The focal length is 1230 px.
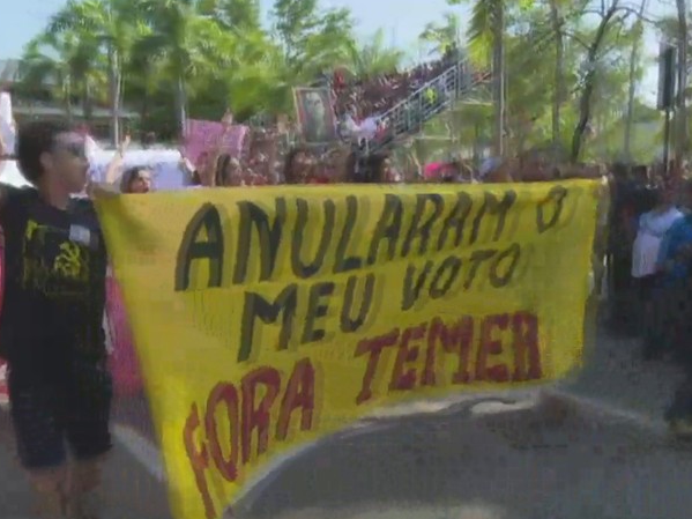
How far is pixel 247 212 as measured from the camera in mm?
3835

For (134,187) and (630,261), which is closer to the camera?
(134,187)

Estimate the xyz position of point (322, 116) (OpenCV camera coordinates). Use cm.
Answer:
(-30, -189, 1623)

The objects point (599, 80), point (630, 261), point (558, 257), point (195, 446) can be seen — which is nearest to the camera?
point (195, 446)

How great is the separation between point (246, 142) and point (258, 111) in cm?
2288

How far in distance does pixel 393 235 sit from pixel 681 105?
1179cm

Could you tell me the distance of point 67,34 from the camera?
3728cm

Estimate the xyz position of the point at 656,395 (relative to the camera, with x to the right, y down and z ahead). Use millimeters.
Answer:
(1929, 846, 7664)

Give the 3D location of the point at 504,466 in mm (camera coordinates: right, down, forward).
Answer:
(738, 964, 5753)

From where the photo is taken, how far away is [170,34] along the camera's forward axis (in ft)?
110

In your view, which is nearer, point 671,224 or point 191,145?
point 671,224

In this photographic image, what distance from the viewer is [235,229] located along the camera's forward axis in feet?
12.4

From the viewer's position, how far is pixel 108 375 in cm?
417

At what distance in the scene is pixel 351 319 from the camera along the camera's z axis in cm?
433

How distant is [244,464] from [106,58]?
34.6 metres

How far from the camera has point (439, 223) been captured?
4.55m

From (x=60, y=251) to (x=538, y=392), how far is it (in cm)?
251

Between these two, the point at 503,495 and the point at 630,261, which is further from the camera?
the point at 630,261

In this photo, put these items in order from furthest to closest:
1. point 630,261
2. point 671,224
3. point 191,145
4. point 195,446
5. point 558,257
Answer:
point 191,145, point 630,261, point 671,224, point 558,257, point 195,446

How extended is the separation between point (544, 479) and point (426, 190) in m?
1.70

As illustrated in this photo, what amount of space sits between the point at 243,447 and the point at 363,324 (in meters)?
0.74

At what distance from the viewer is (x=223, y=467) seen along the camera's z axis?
12.3 ft

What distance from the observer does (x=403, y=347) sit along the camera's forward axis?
457cm
